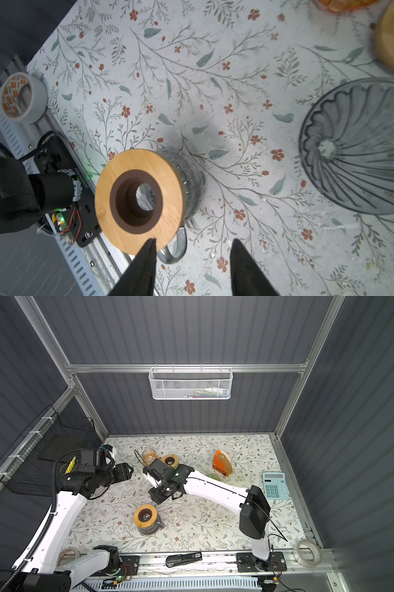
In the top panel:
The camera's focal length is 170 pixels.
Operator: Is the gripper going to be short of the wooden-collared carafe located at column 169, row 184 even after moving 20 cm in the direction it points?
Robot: no
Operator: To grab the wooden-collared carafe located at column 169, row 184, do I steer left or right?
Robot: Easy: left.
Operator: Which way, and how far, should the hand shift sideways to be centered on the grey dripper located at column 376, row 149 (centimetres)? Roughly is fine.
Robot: It comes to 23 cm to the right.
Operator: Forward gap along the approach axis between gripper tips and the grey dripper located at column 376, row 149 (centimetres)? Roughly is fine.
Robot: 13 cm or so.
